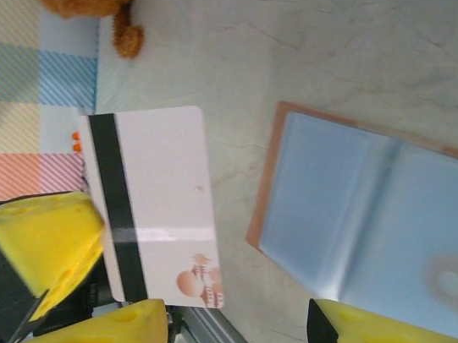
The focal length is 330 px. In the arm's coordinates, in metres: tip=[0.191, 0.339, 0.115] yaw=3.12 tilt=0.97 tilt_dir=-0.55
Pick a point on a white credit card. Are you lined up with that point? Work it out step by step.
White credit card: at (145, 156)
Spot straight below the gripper: (397, 262)
Gap right in the image: about -0.053 m
Gap up in the image: about 0.049 m
Image right, in the arm's axes = (cos(yaw), sin(yaw)) = (cos(3.12), sin(3.12)) = (-1.000, 0.022)
Image up, in the arm's axes = (-sin(yaw), cos(yaw)) = (-0.022, -1.000)
Move = gap right * image right + gap up * image up = -0.053 * (-1.000, 0.022) + 0.049 * (-0.022, -1.000) = (0.052, -0.050) m
Target = tip + move = (0.191, 0.339) + (0.052, -0.050) = (0.243, 0.289) m
Distance to move = sqrt(0.052^2 + (-0.050)^2) = 0.072 m
Lined up (within 0.02 m)? 0.072 >= 0.02, so no
